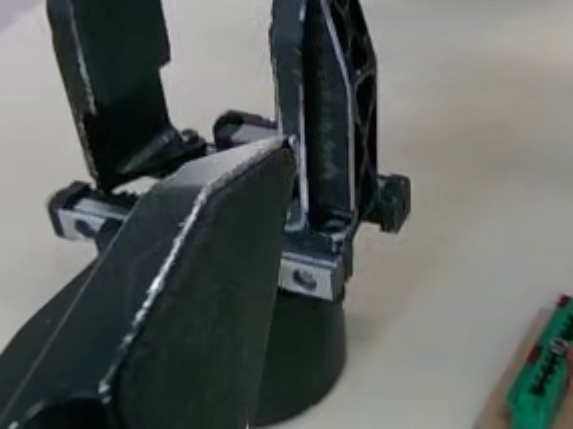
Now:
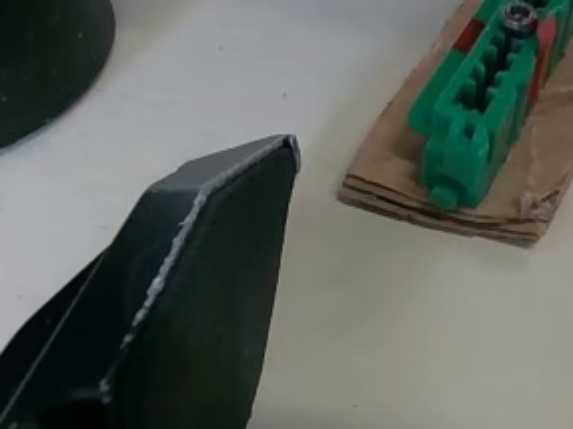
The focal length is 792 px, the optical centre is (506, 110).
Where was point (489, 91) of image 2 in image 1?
[545, 385]
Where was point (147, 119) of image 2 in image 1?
[369, 398]
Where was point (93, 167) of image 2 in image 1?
[346, 425]
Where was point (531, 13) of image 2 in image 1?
[565, 344]
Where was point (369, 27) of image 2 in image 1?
[479, 343]
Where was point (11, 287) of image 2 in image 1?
out of view
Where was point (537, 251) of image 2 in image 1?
out of view
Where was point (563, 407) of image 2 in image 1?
out of view
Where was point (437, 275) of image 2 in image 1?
out of view
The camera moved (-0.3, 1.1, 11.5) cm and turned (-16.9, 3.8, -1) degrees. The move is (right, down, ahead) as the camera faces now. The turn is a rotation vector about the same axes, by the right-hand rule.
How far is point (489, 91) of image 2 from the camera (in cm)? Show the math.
Match in image 1: (545, 385)
Lens distortion: small
Without the rotation = (545, 385) rotated by (16.9, -3.8, 1) degrees = (489, 141)
Disparity in y = 141 − 91 = 50 px
Pixels from centre = 141 − 110 = 31 px
Depth = (focal length × move down − pixels from centre × move ahead) ÷ disparity = (792 × 1.1 − 31 × 11.5) ÷ 50 = (871.2 − 356.5) ÷ 50 = 514.7 ÷ 50 = 10.3 cm
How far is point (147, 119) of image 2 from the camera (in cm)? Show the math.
Match in image 1: (369, 398)
Lens distortion: small
Without the rotation = (369, 398) rotated by (16.9, -3.8, 1) degrees = (321, 152)
Disparity in x = 321 − 147 = 174 px
Pixels from centre = 321 − 506 = -185 px
Depth = (focal length × move right − pixels from centre × move ahead) ÷ disparity = (792 × (-0.3) − (-185) × 11.5) ÷ 174 = (-237.6 − (-2127.5)) ÷ 174 = 1889.9 ÷ 174 = 10.9 cm
